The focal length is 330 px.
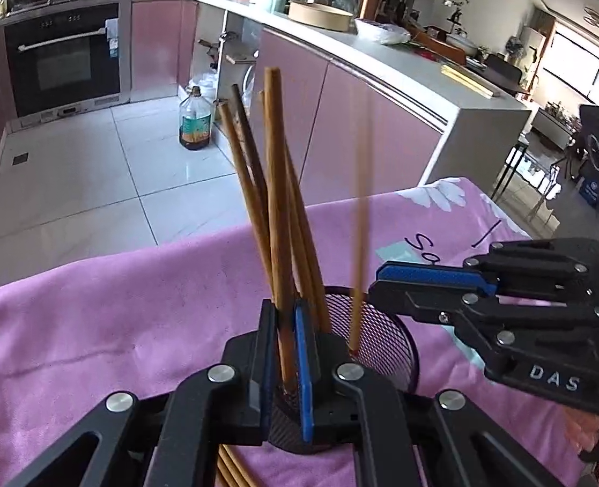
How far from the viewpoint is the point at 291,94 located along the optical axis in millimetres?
1026

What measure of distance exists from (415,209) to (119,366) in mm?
394

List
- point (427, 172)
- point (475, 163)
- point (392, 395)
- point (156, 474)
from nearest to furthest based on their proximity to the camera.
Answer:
1. point (156, 474)
2. point (392, 395)
3. point (427, 172)
4. point (475, 163)

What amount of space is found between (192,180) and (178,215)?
24.8 cm

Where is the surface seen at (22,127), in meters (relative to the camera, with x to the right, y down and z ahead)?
(-1.773, -0.717, 1.459)

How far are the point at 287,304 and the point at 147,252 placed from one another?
213 millimetres

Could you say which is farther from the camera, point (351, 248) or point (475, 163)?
point (475, 163)

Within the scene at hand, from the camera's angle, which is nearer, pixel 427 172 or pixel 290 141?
pixel 427 172

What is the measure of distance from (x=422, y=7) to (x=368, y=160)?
13.325 ft

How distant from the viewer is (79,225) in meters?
1.16

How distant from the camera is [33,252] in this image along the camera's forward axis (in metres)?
1.01

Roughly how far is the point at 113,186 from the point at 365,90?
120.5cm

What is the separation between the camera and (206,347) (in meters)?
0.25

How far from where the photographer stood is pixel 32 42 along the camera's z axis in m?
1.15

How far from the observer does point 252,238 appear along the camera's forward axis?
1.054ft

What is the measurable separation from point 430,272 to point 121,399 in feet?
0.48

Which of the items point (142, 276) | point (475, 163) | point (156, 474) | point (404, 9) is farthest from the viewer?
point (404, 9)

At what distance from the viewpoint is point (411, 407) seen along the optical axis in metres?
0.07

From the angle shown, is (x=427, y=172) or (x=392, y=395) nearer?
(x=392, y=395)

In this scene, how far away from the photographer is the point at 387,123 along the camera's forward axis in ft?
2.42

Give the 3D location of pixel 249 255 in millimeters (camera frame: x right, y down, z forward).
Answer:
(-47, 12, 310)

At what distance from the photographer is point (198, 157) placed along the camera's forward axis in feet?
5.32

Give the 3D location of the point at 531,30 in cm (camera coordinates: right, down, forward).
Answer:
(422.9, -366.7, 383.7)
